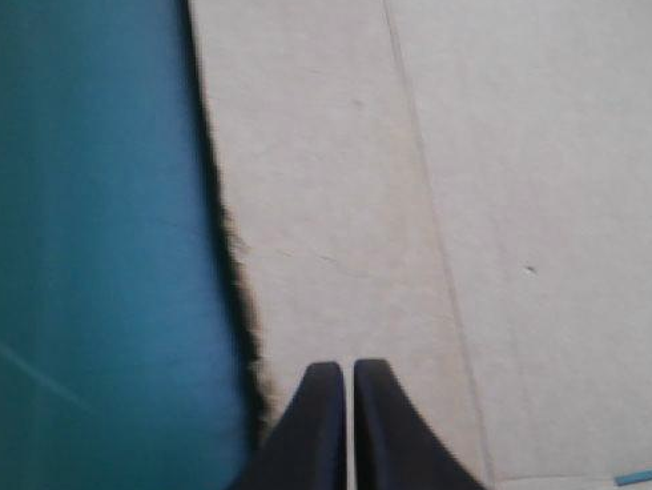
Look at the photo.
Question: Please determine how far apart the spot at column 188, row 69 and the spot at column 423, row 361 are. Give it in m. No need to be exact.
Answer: Approximately 0.16 m

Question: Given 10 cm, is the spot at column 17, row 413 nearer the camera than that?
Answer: No

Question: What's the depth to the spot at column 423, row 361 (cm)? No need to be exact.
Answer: Approximately 27 cm

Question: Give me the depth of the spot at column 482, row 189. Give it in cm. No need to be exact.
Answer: Approximately 30 cm

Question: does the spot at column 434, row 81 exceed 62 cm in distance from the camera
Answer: No

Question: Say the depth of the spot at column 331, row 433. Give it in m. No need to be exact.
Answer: Approximately 0.09 m

